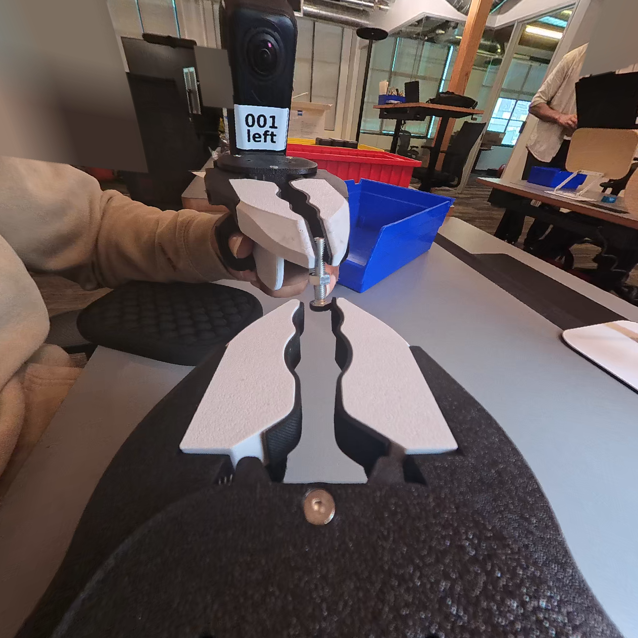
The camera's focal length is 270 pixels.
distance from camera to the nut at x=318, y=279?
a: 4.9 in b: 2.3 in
a
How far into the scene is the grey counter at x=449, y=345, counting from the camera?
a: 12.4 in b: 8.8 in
a
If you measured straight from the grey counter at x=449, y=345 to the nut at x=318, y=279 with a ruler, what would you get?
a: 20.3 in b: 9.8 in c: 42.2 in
b
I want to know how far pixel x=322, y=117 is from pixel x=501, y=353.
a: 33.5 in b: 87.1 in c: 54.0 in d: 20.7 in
c
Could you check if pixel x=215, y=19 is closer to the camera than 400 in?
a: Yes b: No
a
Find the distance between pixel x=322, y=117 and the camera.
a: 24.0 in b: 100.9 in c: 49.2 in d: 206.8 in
c
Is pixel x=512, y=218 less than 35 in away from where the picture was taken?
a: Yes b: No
b
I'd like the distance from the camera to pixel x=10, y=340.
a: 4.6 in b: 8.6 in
b
